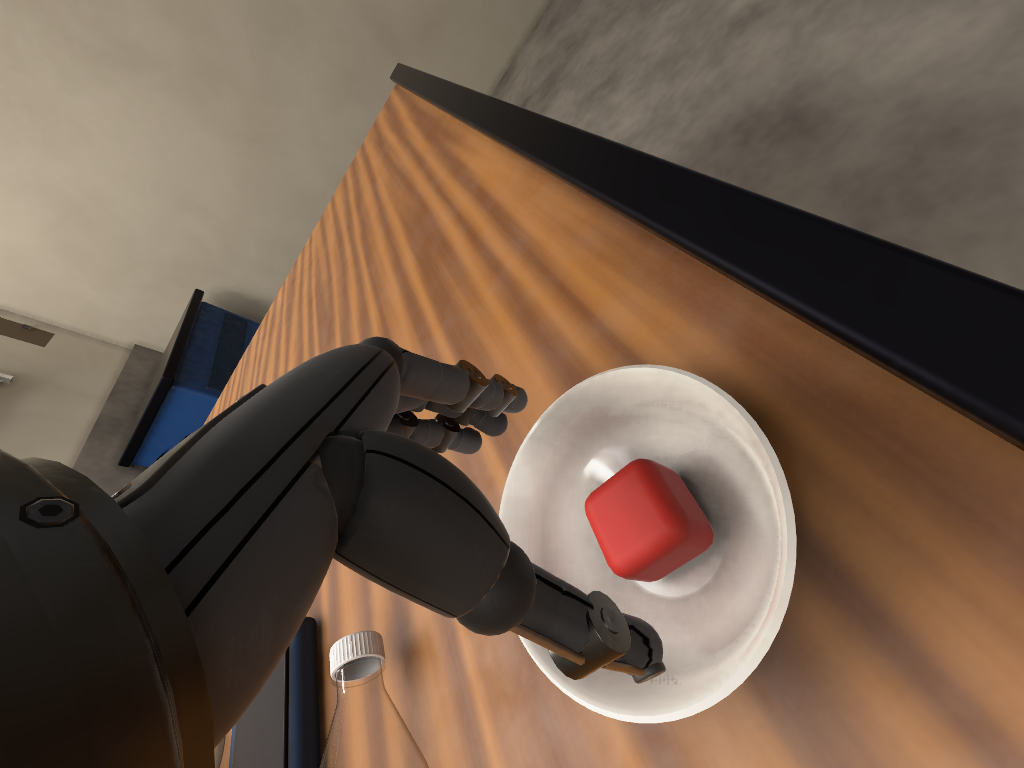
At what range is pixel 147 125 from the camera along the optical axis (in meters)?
2.304

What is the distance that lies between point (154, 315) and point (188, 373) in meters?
0.978

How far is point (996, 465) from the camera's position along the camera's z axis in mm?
141

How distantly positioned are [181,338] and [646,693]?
2.785 metres

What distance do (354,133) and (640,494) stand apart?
3051mm

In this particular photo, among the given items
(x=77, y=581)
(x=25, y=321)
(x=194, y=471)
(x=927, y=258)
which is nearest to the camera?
(x=77, y=581)

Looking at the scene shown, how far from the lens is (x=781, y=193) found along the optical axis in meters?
1.117

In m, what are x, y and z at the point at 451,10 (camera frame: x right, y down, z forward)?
(-0.332, -2.050, 2.464)

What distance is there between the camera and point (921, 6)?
102.4 cm

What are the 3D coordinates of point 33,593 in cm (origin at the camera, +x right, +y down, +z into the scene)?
(-3.7, 1.6, 3.4)

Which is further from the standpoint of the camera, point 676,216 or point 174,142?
point 174,142

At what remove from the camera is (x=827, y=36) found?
1177 mm

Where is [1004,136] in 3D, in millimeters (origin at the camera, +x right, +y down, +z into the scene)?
(910, -457, 830)

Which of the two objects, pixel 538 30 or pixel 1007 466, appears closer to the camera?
pixel 1007 466

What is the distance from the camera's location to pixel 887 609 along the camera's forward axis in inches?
5.82

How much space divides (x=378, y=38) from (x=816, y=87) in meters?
2.259

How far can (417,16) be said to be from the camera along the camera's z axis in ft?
7.967

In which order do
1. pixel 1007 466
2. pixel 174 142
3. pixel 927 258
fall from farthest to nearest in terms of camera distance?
pixel 174 142 → pixel 927 258 → pixel 1007 466

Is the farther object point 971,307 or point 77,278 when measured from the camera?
point 77,278

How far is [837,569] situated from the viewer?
0.526 feet

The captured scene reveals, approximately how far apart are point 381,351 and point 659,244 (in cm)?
21.7

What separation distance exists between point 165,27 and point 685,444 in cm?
309.7

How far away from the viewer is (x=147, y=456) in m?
2.263
